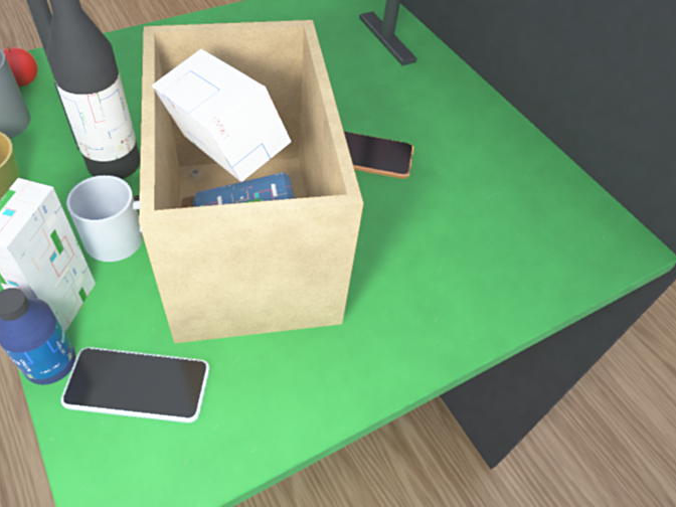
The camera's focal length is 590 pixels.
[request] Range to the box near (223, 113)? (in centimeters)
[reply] 54.8 centimeters
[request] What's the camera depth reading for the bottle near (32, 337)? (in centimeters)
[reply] 57.0 centimeters
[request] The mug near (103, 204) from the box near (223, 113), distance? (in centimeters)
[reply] 29.8 centimeters
